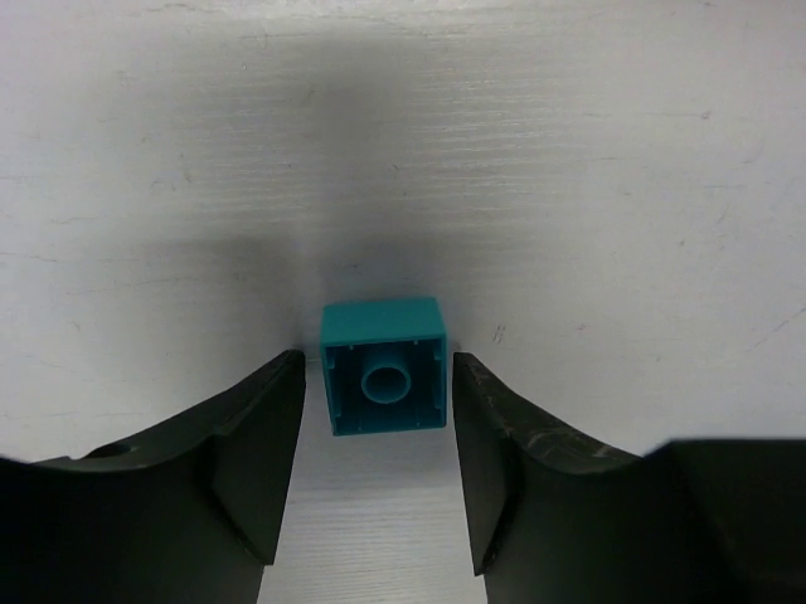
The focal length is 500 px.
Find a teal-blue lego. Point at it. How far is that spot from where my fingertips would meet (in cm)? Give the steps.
Where the fingertips would meet: at (375, 362), depth ~ 14.9 cm
Teal-blue lego: at (384, 346), depth ~ 12.8 cm
Forward = object depth - fingertip depth = 12.8 - 14.9 = -2.1 cm
Right of the fingertips ~ 0.3 cm
Down from the fingertips ~ -0.6 cm
Distance = sqrt(forward**2 + right**2 + down**2) = sqrt((-2.1)**2 + 0.3**2 + (-0.6)**2) = 2.2 cm
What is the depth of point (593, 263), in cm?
14.3
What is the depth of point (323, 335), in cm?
12.5
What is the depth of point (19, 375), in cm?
14.8
